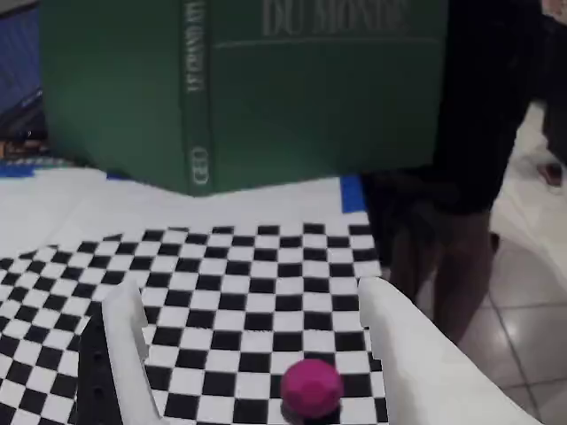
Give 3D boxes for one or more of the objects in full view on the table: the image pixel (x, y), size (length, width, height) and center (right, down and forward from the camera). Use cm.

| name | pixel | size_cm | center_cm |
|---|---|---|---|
| magenta faceted ball | [312, 389] | [2.9, 2.5, 3.9] | [1.3, 10.2, 24.2] |

